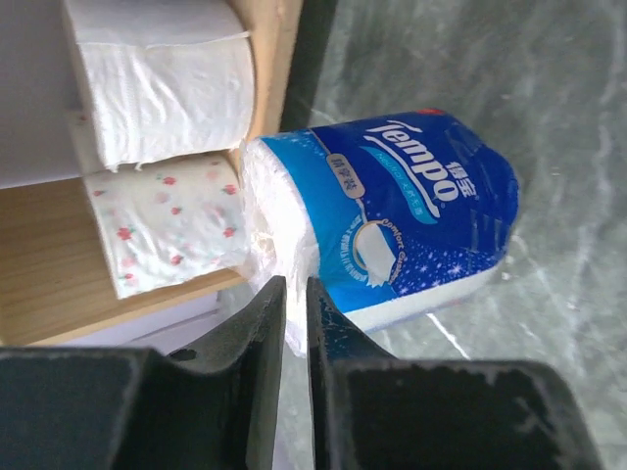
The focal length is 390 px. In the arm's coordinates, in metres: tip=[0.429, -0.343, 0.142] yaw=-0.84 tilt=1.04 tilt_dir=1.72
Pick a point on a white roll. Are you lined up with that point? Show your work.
White roll: at (157, 78)
Where the gripper would land if lowered vertically: (315, 285)
Error right in the picture ≈ -0.151 m
Error up in the picture ≈ 0.077 m
Picture right, in the arm's axes = (cos(yaw), sin(yaw)) = (cos(-0.84), sin(-0.84)) = (0.667, -0.745)
Picture up, in the arm's axes = (-sin(yaw), cos(yaw)) = (0.745, 0.667)
Move = error right × picture right + error up × picture up = -0.151 × (0.667, -0.745) + 0.077 × (0.745, 0.667) = (-0.043, 0.164) m
Goal = tip + move = (0.429, -0.343) + (-0.043, 0.164) = (0.386, -0.179) m
Distance to move = √((-0.043)² + 0.164²) = 0.170 m
Lined up (within 0.02 m)? 0.170 ≥ 0.02, so no
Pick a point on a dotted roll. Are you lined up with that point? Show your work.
Dotted roll: at (167, 225)
Where the gripper would land if lowered vertically: (315, 285)
Error right in the picture ≈ -0.190 m
Error up in the picture ≈ -0.029 m (measured parallel to the ground, though from here the point appears above the landing spot)
Picture right, in the arm's axes = (cos(yaw), sin(yaw)) = (cos(-0.84), sin(-0.84)) = (0.667, -0.745)
Picture up, in the arm's axes = (-sin(yaw), cos(yaw)) = (0.745, 0.667)
Move = error right × picture right + error up × picture up = -0.190 × (0.667, -0.745) + (-0.029) × (0.745, 0.667) = (-0.148, 0.122) m
Goal = tip + move = (0.429, -0.343) + (-0.148, 0.122) = (0.281, -0.221) m
Distance to move = √((-0.148)² + 0.122²) = 0.192 m
Lined up (within 0.02 m)? 0.192 ≥ 0.02, so no
